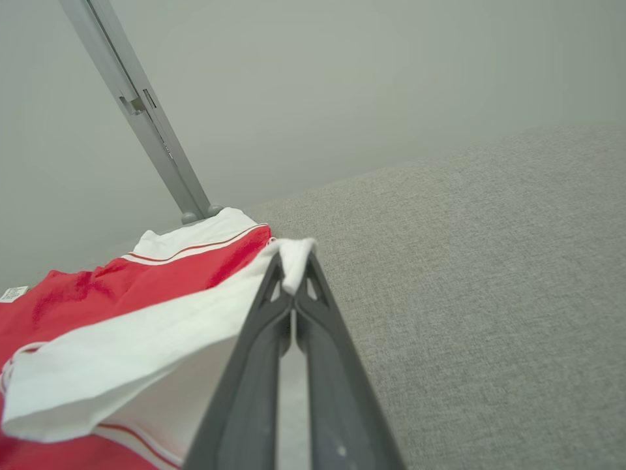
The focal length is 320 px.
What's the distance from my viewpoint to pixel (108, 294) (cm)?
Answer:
28.7
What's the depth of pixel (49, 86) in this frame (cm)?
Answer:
53.8
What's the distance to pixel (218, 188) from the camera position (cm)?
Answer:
69.2
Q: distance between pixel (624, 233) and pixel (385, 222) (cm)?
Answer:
16.1
